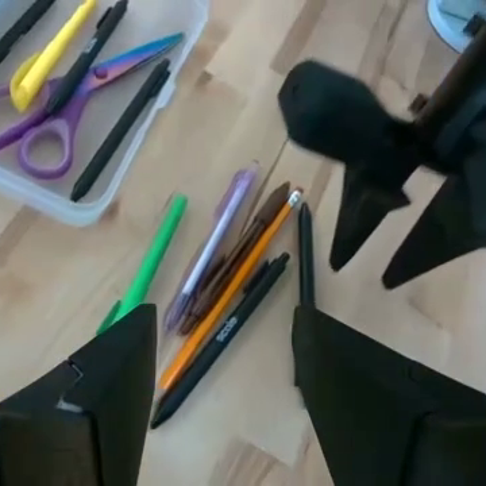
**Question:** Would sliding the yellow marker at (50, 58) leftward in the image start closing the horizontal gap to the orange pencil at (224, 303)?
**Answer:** No

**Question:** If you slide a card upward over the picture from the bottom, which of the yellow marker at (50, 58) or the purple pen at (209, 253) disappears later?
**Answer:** The yellow marker

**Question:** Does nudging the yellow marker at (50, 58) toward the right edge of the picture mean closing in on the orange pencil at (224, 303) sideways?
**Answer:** Yes

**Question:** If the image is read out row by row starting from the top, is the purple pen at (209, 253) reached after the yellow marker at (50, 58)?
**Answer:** Yes

